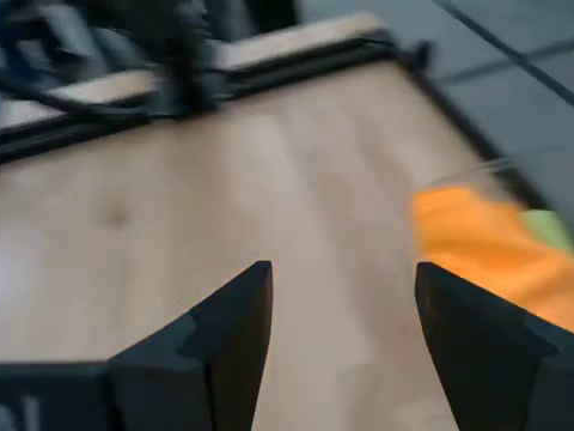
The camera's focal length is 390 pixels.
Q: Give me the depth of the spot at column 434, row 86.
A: ~58 cm
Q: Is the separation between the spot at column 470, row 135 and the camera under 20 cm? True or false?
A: False
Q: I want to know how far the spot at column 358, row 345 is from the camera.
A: ~38 cm
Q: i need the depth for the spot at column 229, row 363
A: ~7 cm
